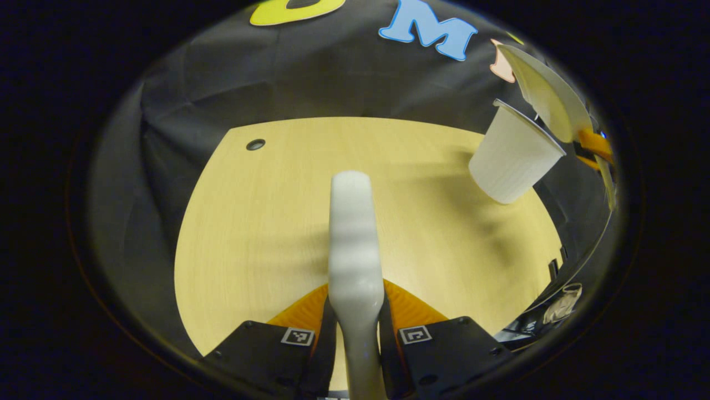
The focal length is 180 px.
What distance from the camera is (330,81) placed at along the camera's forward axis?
447mm

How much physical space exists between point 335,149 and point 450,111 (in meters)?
0.579

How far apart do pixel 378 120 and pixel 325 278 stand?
22.27 inches

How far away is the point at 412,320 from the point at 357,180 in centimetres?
13.0

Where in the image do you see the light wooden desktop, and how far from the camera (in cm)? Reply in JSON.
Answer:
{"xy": [249, 223], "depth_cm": 27.3}

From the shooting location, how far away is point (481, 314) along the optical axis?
0.198 metres

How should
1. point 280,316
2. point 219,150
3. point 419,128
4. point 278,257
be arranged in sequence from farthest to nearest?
point 419,128, point 219,150, point 278,257, point 280,316

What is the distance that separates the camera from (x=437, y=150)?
0.482 metres

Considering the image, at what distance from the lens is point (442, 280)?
24.7 cm

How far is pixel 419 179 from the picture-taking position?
389mm

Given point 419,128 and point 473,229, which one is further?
point 419,128

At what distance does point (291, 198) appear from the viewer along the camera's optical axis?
1.035 ft

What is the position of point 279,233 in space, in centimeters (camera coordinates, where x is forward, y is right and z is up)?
(27.0, -12.5, -5.7)

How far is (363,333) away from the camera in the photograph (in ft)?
0.293

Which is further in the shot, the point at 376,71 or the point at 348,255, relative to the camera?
the point at 376,71

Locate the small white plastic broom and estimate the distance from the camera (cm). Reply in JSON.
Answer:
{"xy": [355, 244], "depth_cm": 12.2}

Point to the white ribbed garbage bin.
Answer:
(513, 158)

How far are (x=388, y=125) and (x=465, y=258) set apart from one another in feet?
1.662

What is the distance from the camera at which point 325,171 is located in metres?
0.367

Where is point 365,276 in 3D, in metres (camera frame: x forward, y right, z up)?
(0.108, 0.007, -0.055)
